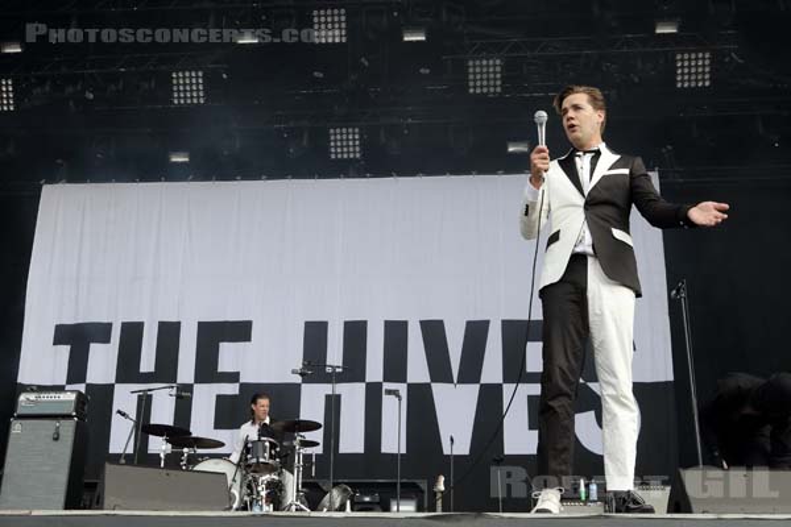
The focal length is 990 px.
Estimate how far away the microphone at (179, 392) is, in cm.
733.0
